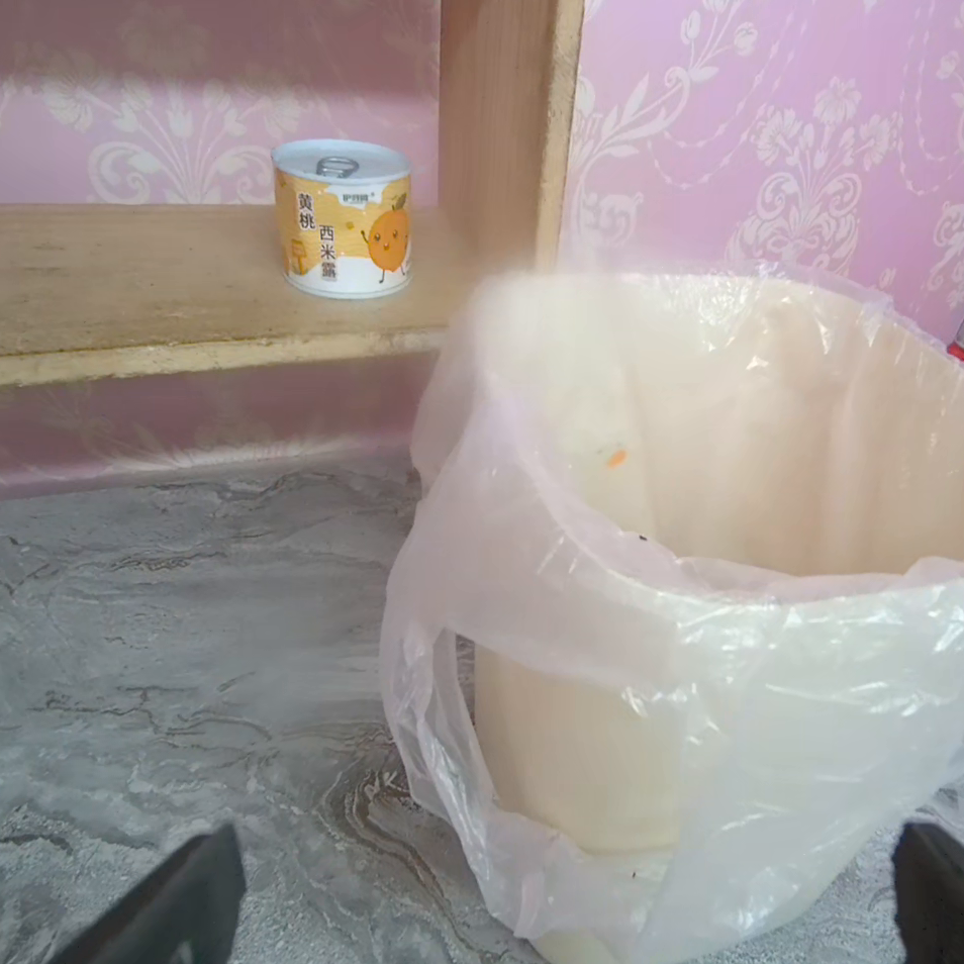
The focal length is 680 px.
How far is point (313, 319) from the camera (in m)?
0.36
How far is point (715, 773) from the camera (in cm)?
16.8
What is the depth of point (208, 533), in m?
0.53
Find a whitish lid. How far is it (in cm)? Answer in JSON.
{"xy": [349, 163], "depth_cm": 37.4}
